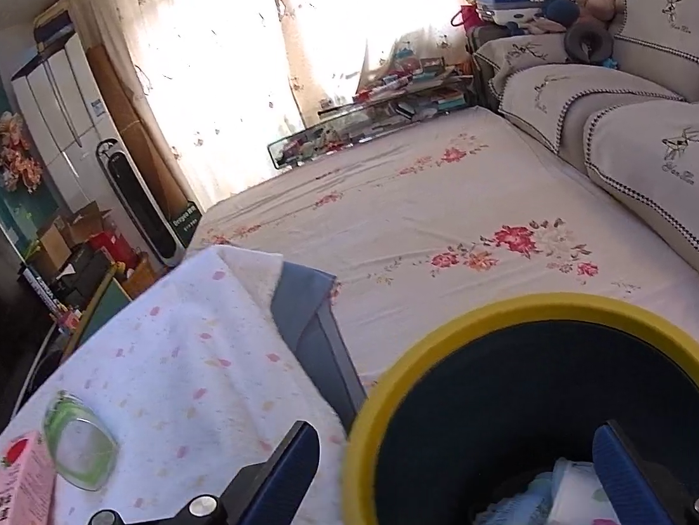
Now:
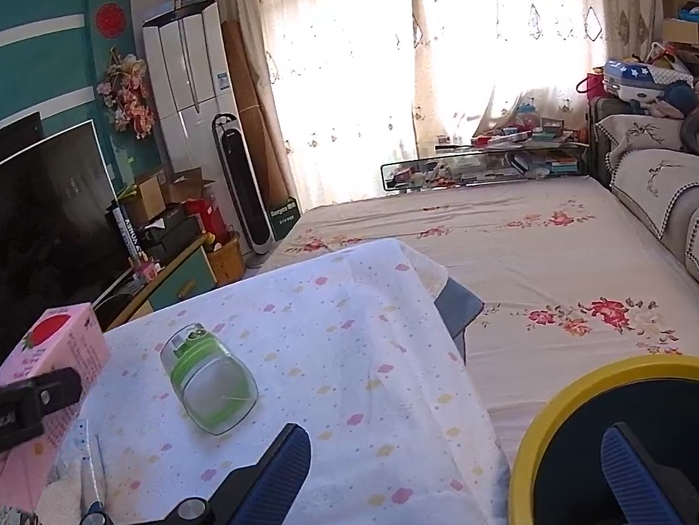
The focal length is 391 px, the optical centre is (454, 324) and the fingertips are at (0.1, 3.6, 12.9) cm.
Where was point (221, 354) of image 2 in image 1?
[74, 418]
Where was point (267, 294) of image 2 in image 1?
[116, 339]
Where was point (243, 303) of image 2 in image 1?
[100, 354]
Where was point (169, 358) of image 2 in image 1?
[45, 432]
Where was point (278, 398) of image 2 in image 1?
[132, 442]
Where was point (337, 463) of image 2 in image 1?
[171, 500]
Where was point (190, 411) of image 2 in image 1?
[69, 476]
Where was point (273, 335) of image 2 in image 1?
[123, 380]
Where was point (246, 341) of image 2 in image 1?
[107, 391]
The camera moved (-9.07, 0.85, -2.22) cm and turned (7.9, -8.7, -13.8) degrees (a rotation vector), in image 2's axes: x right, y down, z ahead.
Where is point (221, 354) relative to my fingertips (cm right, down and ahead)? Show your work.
Match in image 1: (74, 418)
Lens distortion: too large to triangulate
Depth by eye ≈ 20.3 cm
Right of the camera ≈ -14.0 cm
Down from the camera ≈ 1.8 cm
Offset = (right, down, depth) - fingertips = (-14.0, 1.8, 20.3) - (0.1, 3.6, 12.9) = (-14.1, -1.8, 7.4) cm
Between the fingers? no
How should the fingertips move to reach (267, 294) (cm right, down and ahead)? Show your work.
Match in image 1: (116, 339)
Lens distortion: too large to triangulate
Depth by eye ≈ 30.6 cm
Right of the camera ≈ -16.0 cm
Down from the camera ≈ -2.5 cm
Offset = (right, down, depth) - fingertips = (-16.0, -2.5, 30.6) - (0.1, 3.6, 12.9) = (-16.1, -6.1, 17.7) cm
Between the fingers? no
